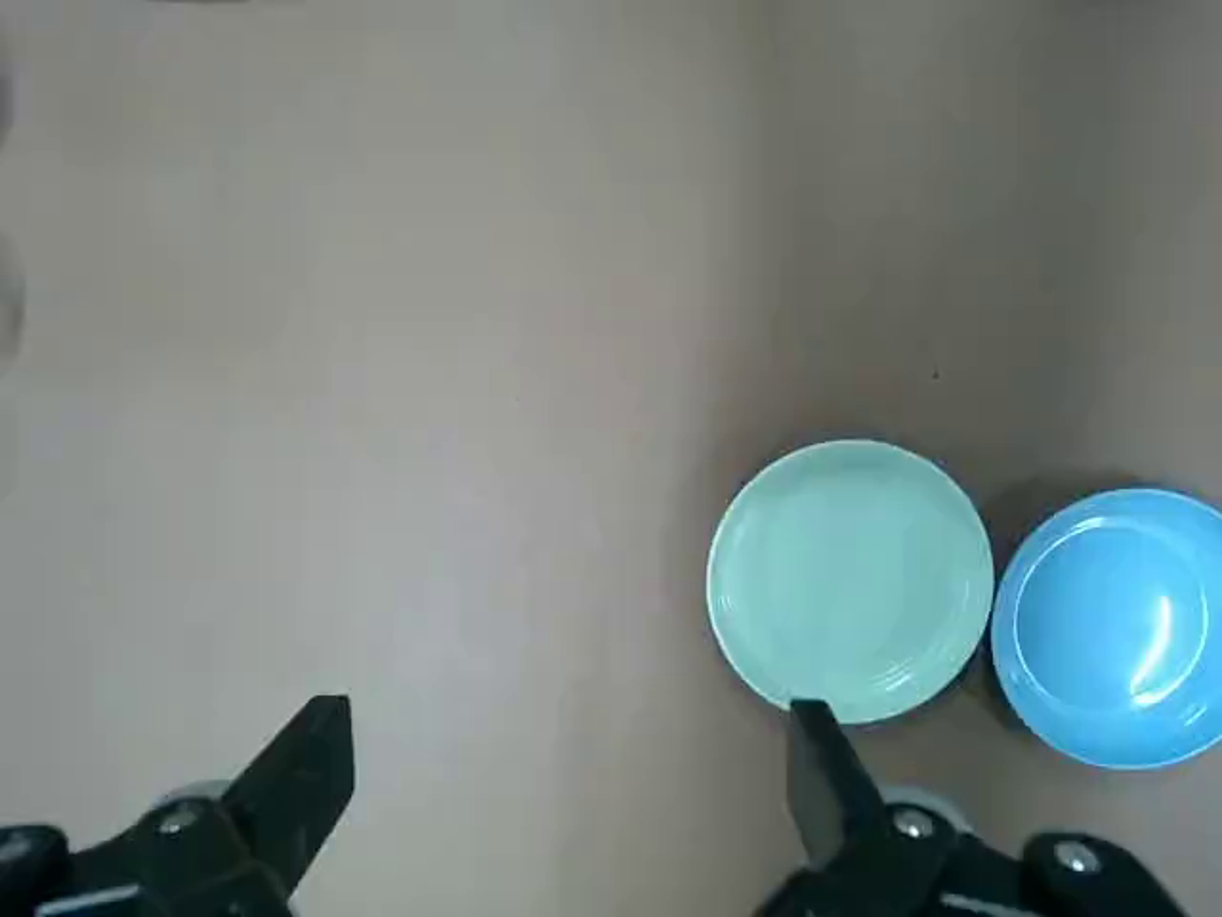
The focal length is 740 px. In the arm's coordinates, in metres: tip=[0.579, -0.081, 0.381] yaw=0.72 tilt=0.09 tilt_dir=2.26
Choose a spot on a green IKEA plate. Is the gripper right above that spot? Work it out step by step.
Green IKEA plate: pixel (850, 558)
Going straight down, the gripper lands at: (610, 521)
Offset right in the image ~ 0.172 m
Offset up in the image ~ -0.026 m
Image right, in the arm's axes = (cos(yaw), sin(yaw)) = (cos(0.72), sin(0.72)) = (0.752, 0.659)
Image up, in the arm's axes = (-sin(yaw), cos(yaw)) = (-0.659, 0.752)
Move = offset right * image right + offset up * image up = 0.172 * (0.752, 0.659) + (-0.026) * (-0.659, 0.752) = (0.146, 0.094) m
Target = tip + move = (0.579, -0.081) + (0.146, 0.094) = (0.725, 0.013) m
Length of the move = sqrt(0.146**2 + 0.094**2) = 0.174 m
Lined up (within 0.02 m)? 0.174 >= 0.02, so no
